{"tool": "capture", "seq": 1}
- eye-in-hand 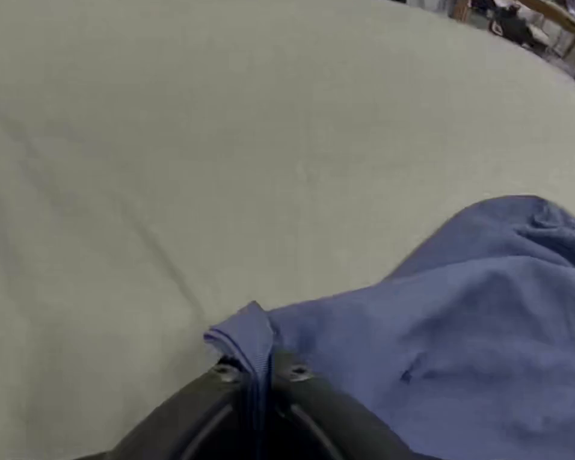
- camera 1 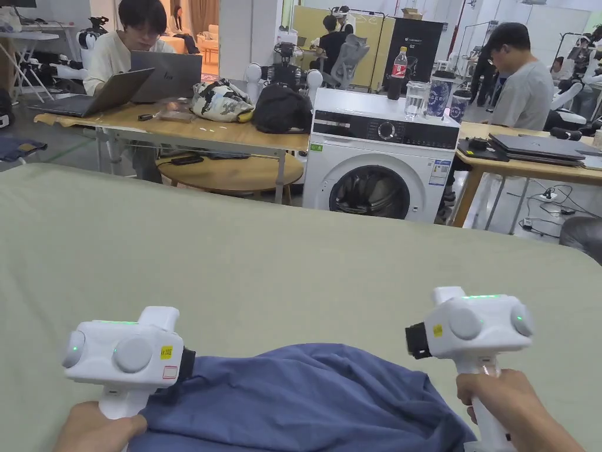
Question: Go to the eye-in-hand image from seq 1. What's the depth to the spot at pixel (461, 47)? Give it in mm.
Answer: 571

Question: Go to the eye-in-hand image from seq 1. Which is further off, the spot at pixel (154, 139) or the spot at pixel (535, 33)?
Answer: spot at pixel (535, 33)

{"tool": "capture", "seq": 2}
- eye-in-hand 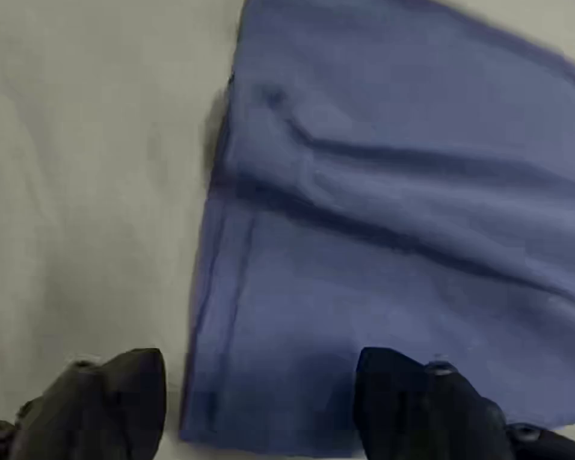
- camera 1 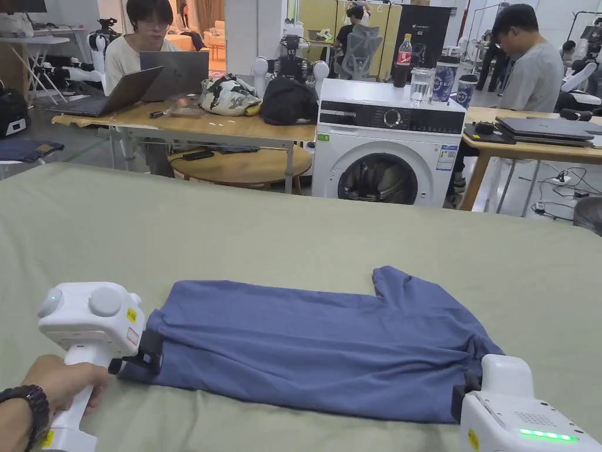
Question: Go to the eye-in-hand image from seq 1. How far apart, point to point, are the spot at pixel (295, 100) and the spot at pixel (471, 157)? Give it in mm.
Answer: 184

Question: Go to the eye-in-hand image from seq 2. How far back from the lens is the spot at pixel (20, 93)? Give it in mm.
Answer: 139

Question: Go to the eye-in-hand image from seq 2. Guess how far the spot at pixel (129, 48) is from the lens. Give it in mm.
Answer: 161

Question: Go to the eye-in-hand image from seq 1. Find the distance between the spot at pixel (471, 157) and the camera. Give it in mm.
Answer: 308

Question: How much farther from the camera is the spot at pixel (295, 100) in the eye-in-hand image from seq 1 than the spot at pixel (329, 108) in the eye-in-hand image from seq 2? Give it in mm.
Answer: 134

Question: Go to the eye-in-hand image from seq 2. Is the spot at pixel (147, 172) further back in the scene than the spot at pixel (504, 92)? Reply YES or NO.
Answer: NO.

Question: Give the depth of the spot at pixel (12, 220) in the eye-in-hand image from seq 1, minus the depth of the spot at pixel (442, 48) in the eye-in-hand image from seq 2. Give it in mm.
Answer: -38

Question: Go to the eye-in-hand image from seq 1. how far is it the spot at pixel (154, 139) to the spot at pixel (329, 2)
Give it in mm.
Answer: 528

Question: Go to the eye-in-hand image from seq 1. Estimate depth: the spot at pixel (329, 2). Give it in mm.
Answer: 559

